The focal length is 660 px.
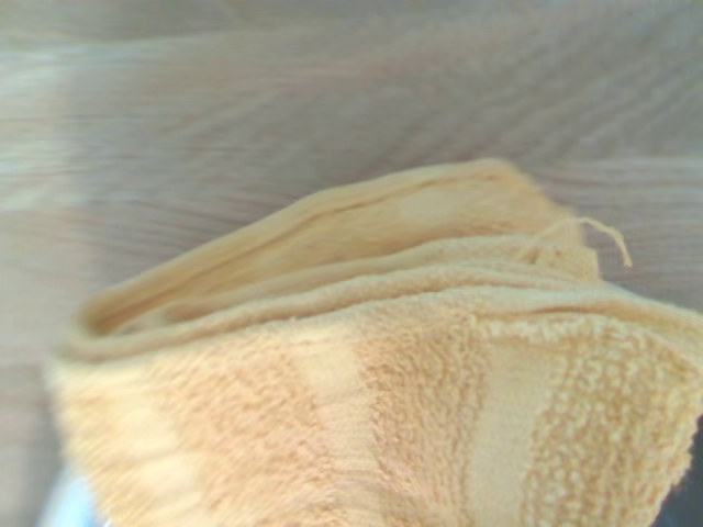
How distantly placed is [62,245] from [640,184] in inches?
7.66

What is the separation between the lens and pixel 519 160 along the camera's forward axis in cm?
21.9

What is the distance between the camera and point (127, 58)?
219mm

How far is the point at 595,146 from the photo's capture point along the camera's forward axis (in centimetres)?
21.8

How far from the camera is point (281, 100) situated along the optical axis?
21.9 centimetres

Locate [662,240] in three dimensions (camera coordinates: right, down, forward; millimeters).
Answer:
(100, -9, 219)

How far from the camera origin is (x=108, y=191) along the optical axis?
8.78 inches

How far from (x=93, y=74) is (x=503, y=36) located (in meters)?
0.135

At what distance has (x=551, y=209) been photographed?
219 millimetres

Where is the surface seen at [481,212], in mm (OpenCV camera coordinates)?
(40, -18, 215)

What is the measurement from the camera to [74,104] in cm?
22.1

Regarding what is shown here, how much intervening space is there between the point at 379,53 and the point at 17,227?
13.5 cm

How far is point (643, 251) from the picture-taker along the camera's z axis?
0.220 m

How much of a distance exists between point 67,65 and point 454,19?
5.04 inches
